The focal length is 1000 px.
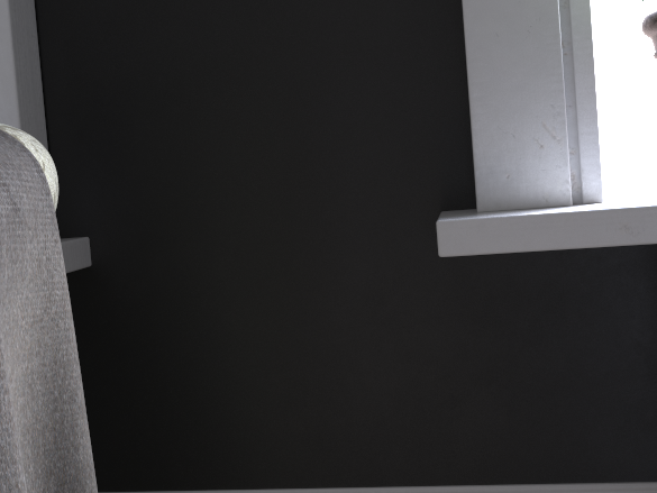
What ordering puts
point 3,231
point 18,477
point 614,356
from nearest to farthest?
point 18,477, point 3,231, point 614,356

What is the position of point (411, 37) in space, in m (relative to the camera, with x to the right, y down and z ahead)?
(0.17, -0.44, 2.08)

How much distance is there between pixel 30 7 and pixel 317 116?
2.23 ft

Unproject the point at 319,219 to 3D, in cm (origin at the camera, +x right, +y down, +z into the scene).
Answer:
(-2, -6, 214)

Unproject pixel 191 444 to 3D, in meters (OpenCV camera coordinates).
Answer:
(-0.31, 0.44, 2.22)

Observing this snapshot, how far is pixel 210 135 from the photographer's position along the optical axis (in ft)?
7.07

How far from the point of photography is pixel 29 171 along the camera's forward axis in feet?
3.86

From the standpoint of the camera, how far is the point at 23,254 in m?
1.12

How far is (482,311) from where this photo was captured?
2.11 metres

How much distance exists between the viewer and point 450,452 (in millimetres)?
2144

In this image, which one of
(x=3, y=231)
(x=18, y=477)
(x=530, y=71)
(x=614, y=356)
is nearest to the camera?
(x=18, y=477)

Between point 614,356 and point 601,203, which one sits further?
point 614,356

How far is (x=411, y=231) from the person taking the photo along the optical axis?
2.11m

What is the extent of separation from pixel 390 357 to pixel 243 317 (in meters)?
0.33

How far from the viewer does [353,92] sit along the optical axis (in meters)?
2.10

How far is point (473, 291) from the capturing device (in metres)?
2.11

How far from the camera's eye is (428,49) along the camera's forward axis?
2.07 metres

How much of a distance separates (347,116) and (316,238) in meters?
0.27

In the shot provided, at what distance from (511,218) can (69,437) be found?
3.01 ft

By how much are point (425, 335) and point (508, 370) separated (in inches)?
7.3

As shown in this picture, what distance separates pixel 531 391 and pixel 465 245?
1.52 feet

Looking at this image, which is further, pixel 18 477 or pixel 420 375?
pixel 420 375

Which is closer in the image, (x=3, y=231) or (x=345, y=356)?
(x=3, y=231)
